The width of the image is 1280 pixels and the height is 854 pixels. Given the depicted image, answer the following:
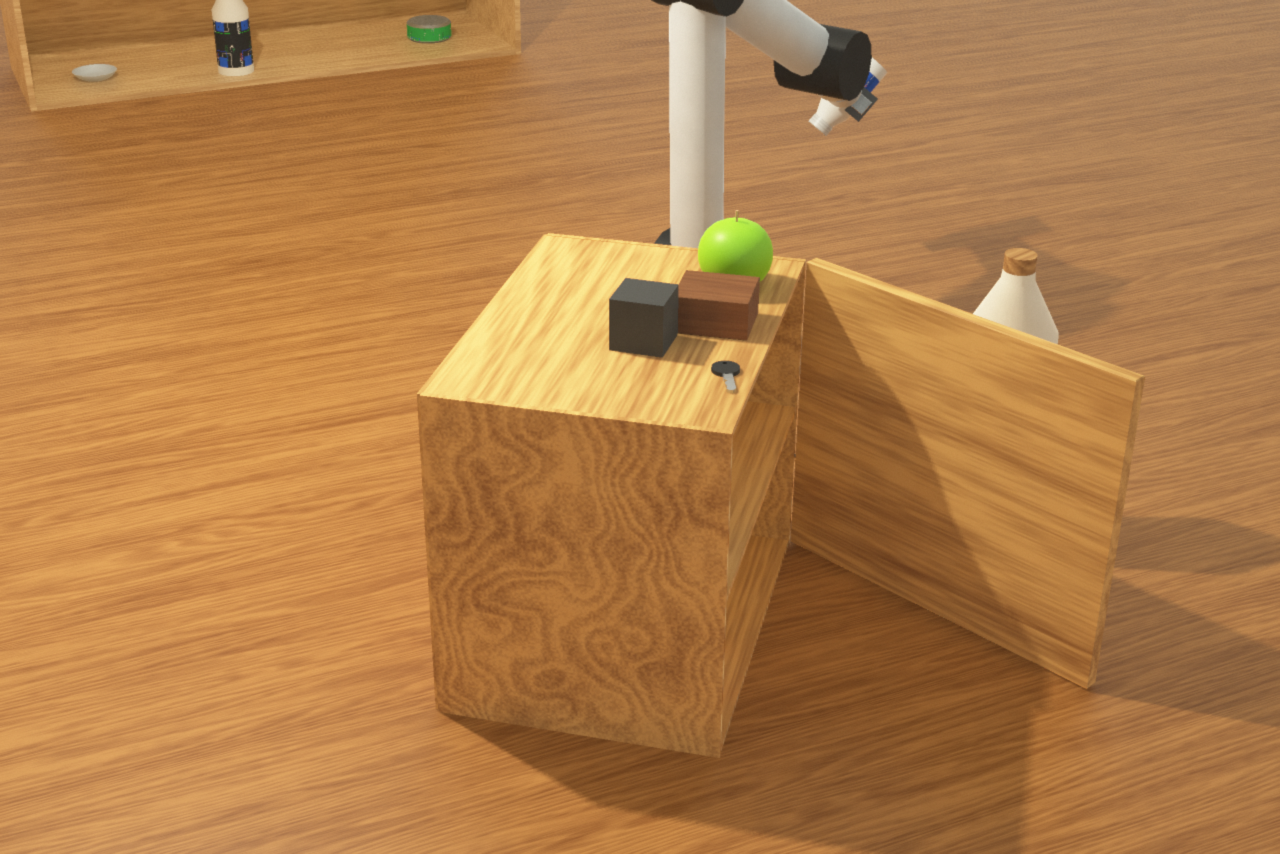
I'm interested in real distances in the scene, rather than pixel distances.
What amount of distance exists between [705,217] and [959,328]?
20.60 inches

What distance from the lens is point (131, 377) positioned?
2.061 m

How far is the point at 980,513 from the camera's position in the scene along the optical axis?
1.549m

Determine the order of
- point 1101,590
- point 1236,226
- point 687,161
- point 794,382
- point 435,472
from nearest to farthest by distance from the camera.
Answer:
point 435,472 → point 1101,590 → point 794,382 → point 687,161 → point 1236,226

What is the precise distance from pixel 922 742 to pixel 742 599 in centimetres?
25.1

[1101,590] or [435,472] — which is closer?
[435,472]

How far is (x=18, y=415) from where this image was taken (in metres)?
1.974

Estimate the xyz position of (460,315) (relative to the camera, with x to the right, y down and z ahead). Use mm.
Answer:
(-232, -144, 2225)

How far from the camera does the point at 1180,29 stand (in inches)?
136.51

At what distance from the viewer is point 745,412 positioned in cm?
165.7

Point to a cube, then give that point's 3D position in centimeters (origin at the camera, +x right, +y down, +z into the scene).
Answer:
[643, 317], at (0.3, -8.9, 140.3)

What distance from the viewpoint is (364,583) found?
167.4cm

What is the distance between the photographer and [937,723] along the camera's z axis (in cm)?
148.8

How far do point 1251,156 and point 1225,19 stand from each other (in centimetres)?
87.0

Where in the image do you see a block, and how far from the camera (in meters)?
(717, 304), 1.435 meters

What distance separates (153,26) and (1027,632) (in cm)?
231.6

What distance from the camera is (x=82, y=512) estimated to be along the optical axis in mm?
1786

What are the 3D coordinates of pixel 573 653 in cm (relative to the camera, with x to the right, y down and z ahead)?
(-5.5, 18.8, 143.2)

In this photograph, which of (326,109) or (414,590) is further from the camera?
(326,109)
